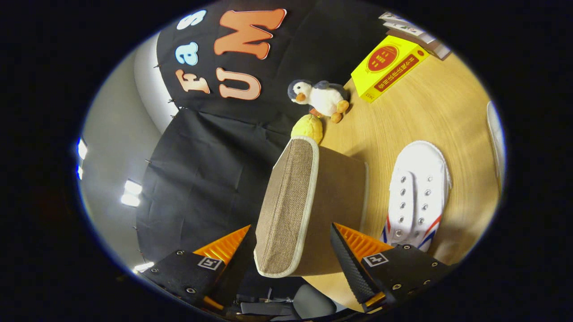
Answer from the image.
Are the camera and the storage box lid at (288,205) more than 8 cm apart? yes
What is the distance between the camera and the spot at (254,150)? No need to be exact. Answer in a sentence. It's 113 cm away.
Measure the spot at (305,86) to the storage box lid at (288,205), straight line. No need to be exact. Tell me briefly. 43 cm or so.
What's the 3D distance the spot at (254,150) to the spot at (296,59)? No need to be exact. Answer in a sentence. My estimate is 82 cm.
